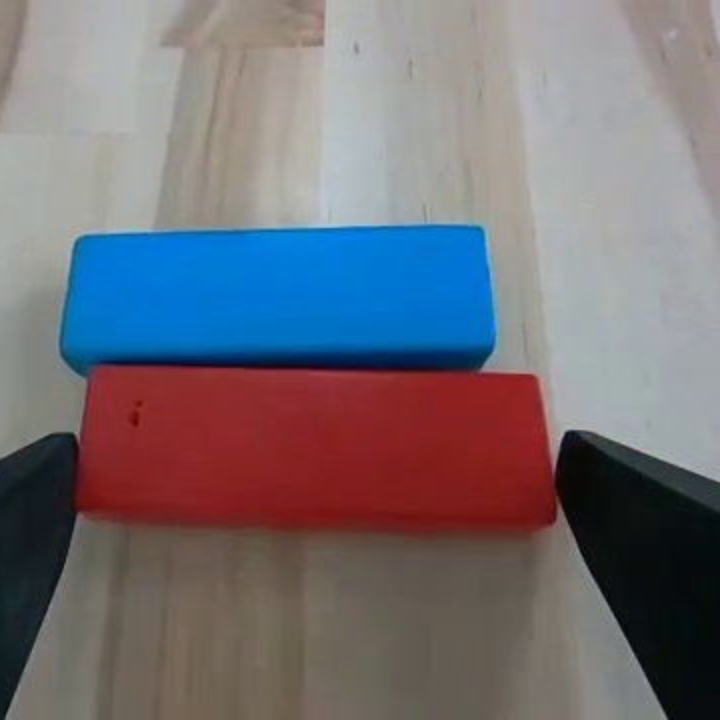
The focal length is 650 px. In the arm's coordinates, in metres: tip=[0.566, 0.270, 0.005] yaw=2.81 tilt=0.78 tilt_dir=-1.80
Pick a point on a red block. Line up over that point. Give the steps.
Red block: at (221, 447)
Where the gripper would land: (335, 465)
Offset right in the image ~ -0.019 m
Offset up in the image ~ 0.002 m
Image right, in the arm's axes = (cos(yaw), sin(yaw)) = (cos(2.81), sin(2.81)) = (-0.946, 0.326)
Image up, in the arm's axes = (-sin(yaw), cos(yaw)) = (-0.326, -0.946)
Move = offset right * image right + offset up * image up = -0.019 * (-0.946, 0.326) + 0.002 * (-0.326, -0.946) = (0.017, -0.008) m
Target = tip + move = (0.566, 0.270) + (0.017, -0.008) = (0.583, 0.262) m
Distance to move = sqrt(0.017**2 + (-0.008)**2) = 0.019 m
Lined up already (within 0.02 m)? 0.019 < 0.02, so yes
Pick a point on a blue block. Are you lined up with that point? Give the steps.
Blue block: at (341, 297)
Where the gripper would land: (335, 465)
Offset right in the image ~ 0.001 m
Offset up in the image ~ 0.027 m
Image right, in the arm's axes = (cos(yaw), sin(yaw)) = (cos(2.81), sin(2.81)) = (-0.946, 0.326)
Image up, in the arm's axes = (-sin(yaw), cos(yaw)) = (-0.326, -0.946)
Move = offset right * image right + offset up * image up = 0.001 * (-0.946, 0.326) + 0.027 * (-0.326, -0.946) = (-0.010, -0.025) m
Target = tip + move = (0.566, 0.270) + (-0.010, -0.025) = (0.556, 0.245) m
Distance to move = sqrt((-0.010)**2 + (-0.025)**2) = 0.027 m
Lined up (within 0.02 m)? 0.027 >= 0.02, so no
